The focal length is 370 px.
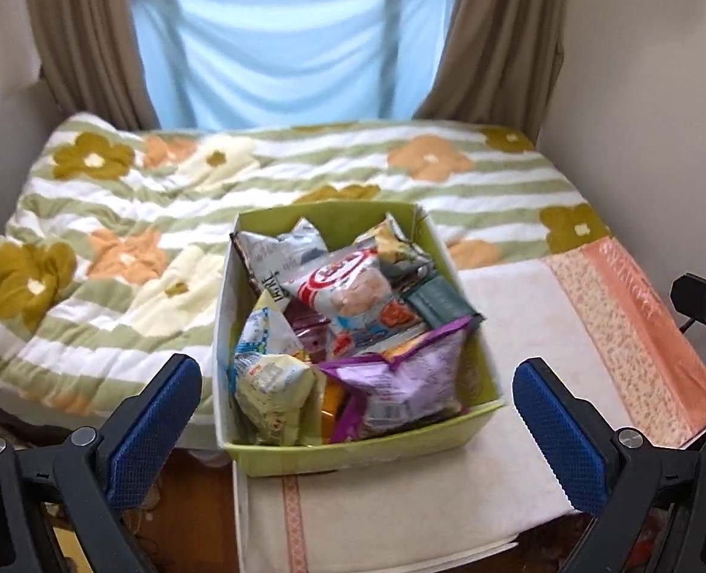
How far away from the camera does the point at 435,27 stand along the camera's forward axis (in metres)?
1.26

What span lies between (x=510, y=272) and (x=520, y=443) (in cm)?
31.5

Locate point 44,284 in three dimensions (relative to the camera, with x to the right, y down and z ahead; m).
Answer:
(-0.756, 0.014, 0.675)

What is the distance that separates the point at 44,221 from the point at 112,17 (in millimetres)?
841

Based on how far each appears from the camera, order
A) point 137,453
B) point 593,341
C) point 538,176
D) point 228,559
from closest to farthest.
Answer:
1. point 137,453
2. point 593,341
3. point 228,559
4. point 538,176

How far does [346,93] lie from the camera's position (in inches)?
57.93

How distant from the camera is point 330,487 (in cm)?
36.5

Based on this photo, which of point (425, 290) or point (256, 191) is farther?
point (256, 191)

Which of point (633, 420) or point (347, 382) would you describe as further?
point (633, 420)

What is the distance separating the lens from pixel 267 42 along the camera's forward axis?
1.25 m

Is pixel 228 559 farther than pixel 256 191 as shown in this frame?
No

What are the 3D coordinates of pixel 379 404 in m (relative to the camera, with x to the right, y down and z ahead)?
(0.021, 0.093, 0.282)

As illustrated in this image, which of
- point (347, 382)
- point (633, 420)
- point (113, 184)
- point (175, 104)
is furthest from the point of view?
point (175, 104)

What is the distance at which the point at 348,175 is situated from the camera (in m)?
1.07

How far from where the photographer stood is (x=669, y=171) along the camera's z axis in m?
0.79

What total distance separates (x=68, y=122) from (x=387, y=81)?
52.68 inches

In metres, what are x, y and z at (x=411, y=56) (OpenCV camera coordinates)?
(0.253, -0.983, 1.358)

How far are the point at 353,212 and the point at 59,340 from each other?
70.9 cm

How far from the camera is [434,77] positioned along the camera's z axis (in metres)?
1.33

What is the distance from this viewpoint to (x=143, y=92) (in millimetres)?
1214

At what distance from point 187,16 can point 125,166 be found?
28.23 inches

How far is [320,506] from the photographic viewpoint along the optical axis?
13.80 inches

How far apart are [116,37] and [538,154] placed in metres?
1.73
